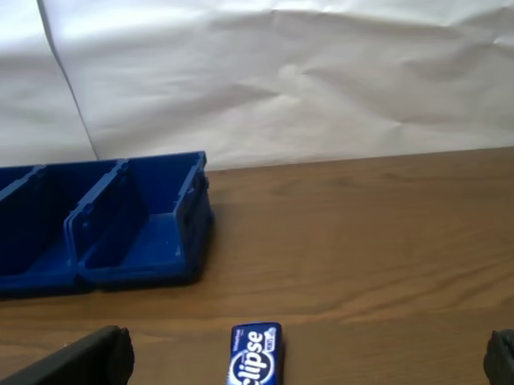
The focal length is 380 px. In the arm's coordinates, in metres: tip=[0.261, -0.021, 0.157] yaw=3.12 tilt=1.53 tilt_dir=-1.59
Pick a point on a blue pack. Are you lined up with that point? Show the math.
Blue pack: pixel (254, 370)
Spot straight below the gripper: below the image
Error right in the image ≈ -0.051 m
Error up in the image ≈ 0.093 m
Image right, in the arm's axes = (cos(yaw), sin(yaw)) = (cos(3.12), sin(3.12)) = (-1.000, 0.022)
Image up, in the arm's axes = (-sin(yaw), cos(yaw)) = (-0.022, -1.000)
Move = error right * image right + error up * image up = -0.051 * (-1.000, 0.022) + 0.093 * (-0.022, -1.000) = (0.049, -0.094) m
Goal = tip + move = (0.261, -0.021) + (0.049, -0.094) = (0.310, -0.115) m
Length of the move = sqrt(0.049^2 + (-0.094)^2) = 0.106 m
Lined up (within 0.02 m)? 0.106 >= 0.02, so no
